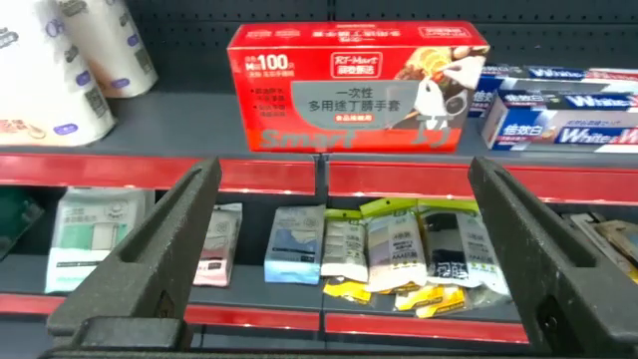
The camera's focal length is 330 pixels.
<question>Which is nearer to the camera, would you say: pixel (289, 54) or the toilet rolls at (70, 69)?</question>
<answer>Pixel (289, 54) is closest.</answer>
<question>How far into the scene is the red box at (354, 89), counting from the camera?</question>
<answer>Approximately 32.5 centimetres.</answer>
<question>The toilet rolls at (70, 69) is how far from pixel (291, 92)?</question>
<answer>Roughly 26.1 centimetres.</answer>
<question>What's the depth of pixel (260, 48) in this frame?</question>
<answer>The depth is 30.2 centimetres.</answer>
